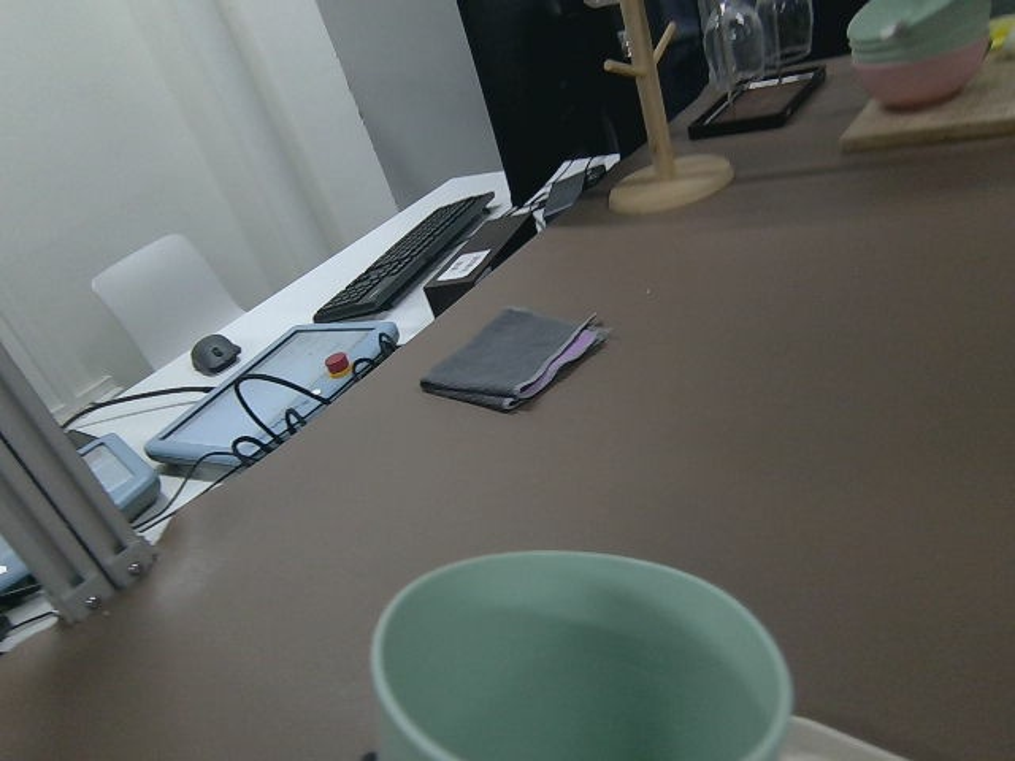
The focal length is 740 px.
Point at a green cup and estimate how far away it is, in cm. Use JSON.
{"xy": [519, 657], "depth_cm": 17.1}
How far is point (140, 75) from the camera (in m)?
2.361
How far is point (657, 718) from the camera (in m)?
0.163
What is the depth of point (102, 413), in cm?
113.7
